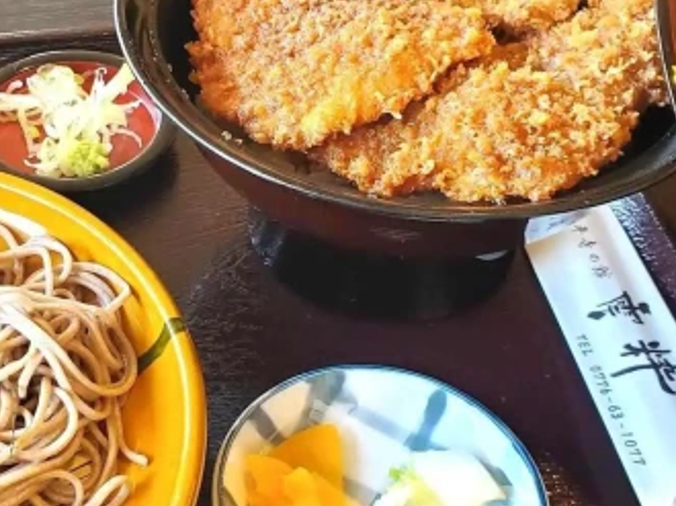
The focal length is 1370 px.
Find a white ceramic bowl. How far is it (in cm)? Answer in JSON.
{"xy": [367, 466], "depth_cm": 43.1}
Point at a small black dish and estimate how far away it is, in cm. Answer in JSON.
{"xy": [80, 62], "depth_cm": 55.5}
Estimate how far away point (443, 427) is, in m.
0.434
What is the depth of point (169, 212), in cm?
51.2
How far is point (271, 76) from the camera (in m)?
0.464
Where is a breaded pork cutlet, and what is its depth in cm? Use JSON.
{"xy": [525, 105], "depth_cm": 44.1}
